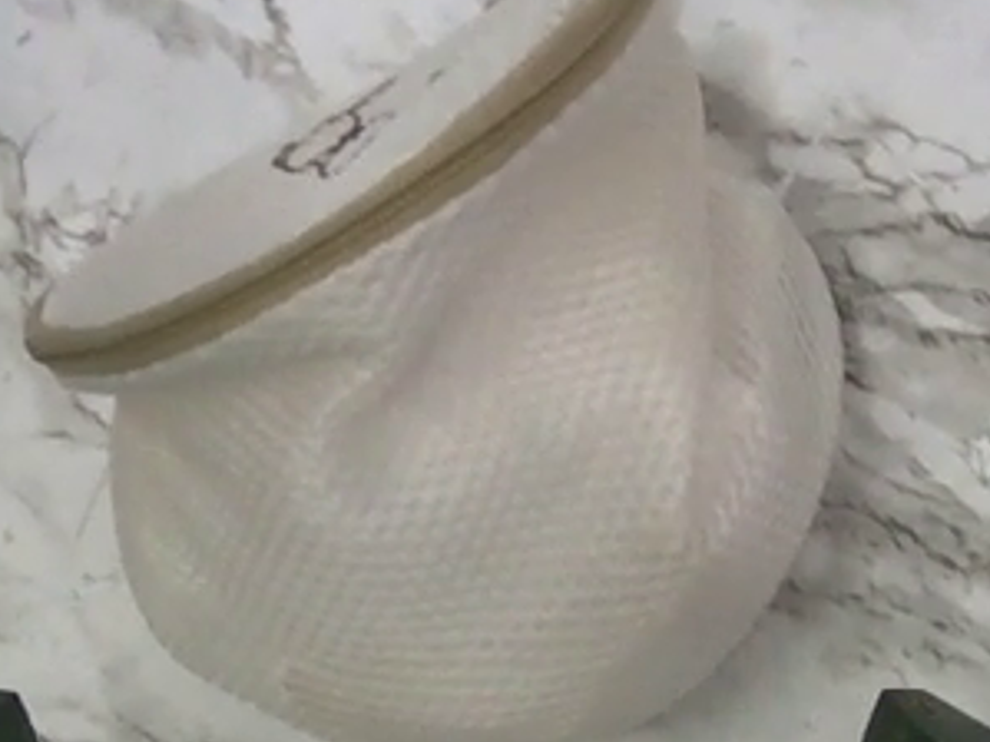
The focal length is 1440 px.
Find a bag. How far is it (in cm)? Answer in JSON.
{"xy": [458, 349], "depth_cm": 27.2}
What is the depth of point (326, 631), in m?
0.295
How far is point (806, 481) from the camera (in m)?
0.303
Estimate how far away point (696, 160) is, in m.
0.298
